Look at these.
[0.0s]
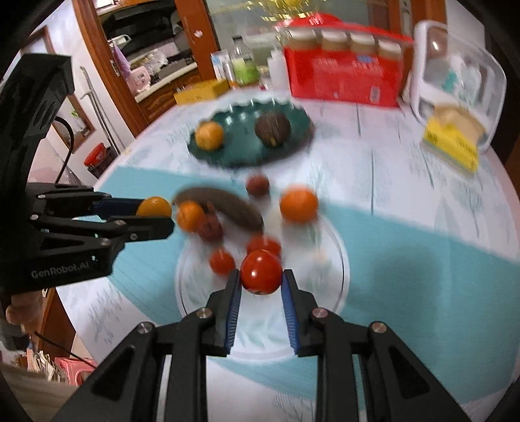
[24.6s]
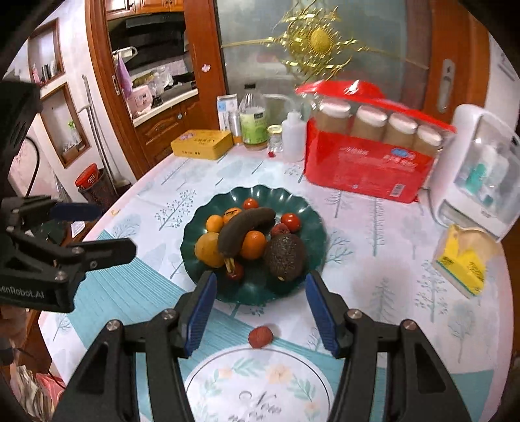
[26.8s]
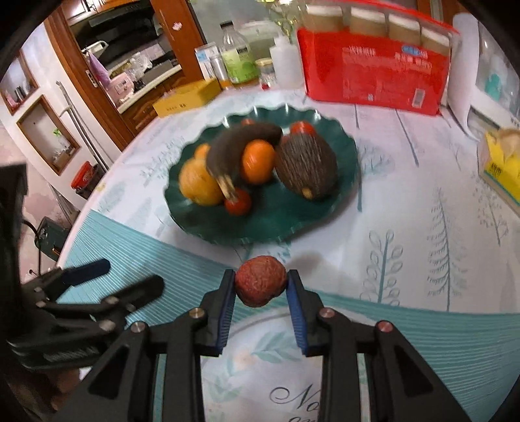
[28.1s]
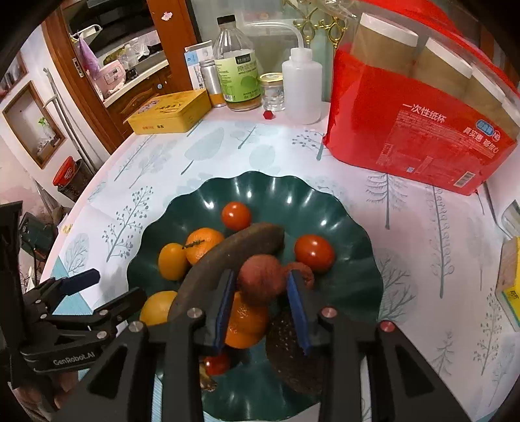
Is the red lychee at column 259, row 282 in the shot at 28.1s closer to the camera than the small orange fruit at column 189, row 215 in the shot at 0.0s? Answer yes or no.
yes

